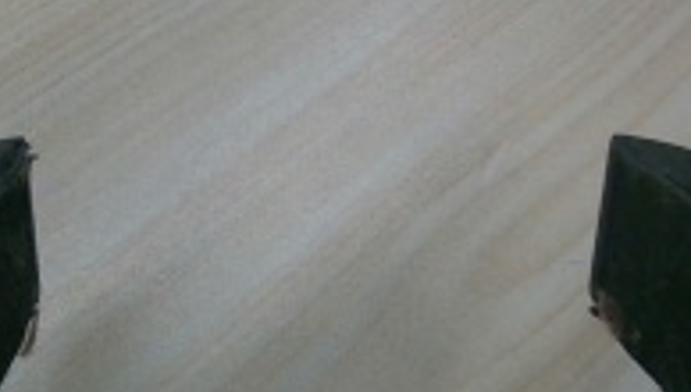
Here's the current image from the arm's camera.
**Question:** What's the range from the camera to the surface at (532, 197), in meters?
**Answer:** 0.143 meters

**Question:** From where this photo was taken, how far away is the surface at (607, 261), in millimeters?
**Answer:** 100 millimeters

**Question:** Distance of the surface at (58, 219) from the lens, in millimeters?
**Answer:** 126 millimeters

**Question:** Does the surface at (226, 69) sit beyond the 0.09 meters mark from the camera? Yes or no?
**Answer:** Yes

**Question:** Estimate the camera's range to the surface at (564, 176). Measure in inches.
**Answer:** 5.7 inches

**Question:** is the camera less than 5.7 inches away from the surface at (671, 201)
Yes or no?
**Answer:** Yes

